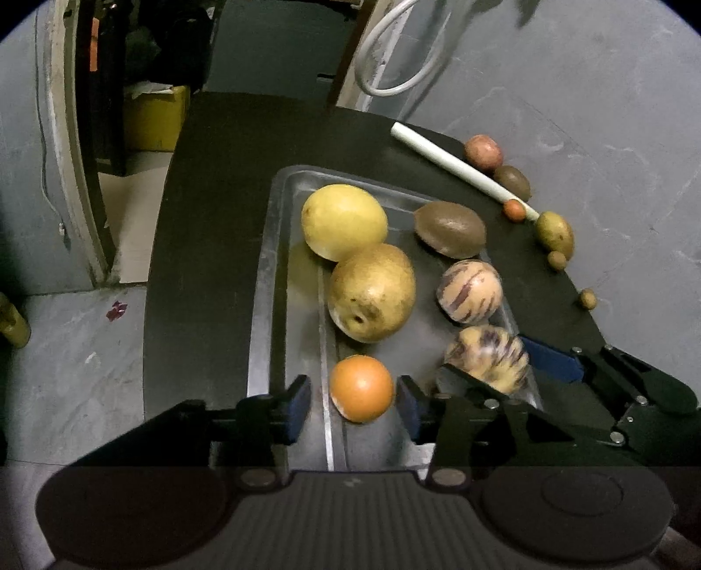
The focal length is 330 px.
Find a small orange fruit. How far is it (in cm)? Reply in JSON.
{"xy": [361, 382], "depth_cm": 15.5}
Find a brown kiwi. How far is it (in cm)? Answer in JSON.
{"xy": [509, 176], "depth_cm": 41.9}
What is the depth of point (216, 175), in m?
0.260
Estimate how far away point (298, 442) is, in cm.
16.0
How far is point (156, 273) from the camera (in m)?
0.187
